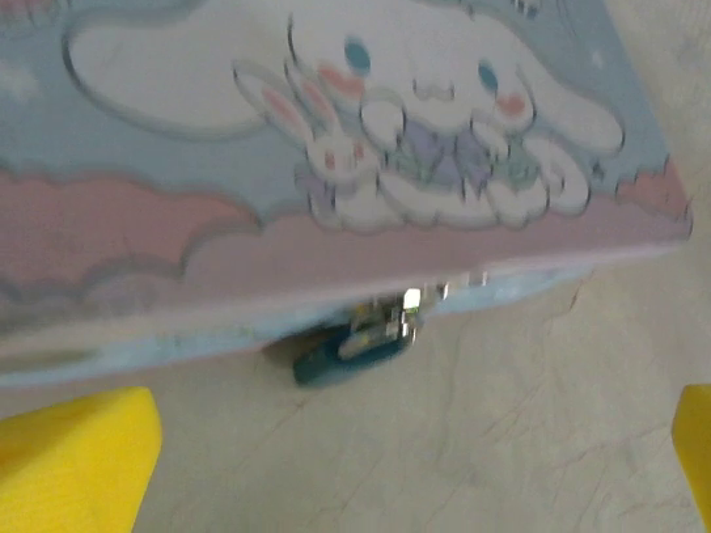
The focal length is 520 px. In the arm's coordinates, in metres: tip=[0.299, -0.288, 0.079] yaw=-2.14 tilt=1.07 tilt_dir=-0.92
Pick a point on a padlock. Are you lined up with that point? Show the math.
Padlock: pixel (351, 347)
Going straight down, the gripper lands at: (295, 445)
Offset right in the picture ≈ 0.000 m
Offset up in the picture ≈ 0.019 m
Picture right, in the arm's axes = (cos(yaw), sin(yaw)) = (cos(-2.14), sin(-2.14)) = (-0.539, -0.842)
Picture up, in the arm's axes = (-sin(yaw), cos(yaw)) = (0.842, -0.539)
Move = offset right × picture right + offset up × picture up = 0.000 × (-0.539, -0.842) + 0.019 × (0.842, -0.539) = (0.016, -0.010) m
Goal = tip + move = (0.299, -0.288) + (0.016, -0.010) = (0.315, -0.298) m
Length of the move = √(0.016² + (-0.010)²) = 0.019 m
Lined up (within 0.02 m)? 0.019 < 0.02, so yes
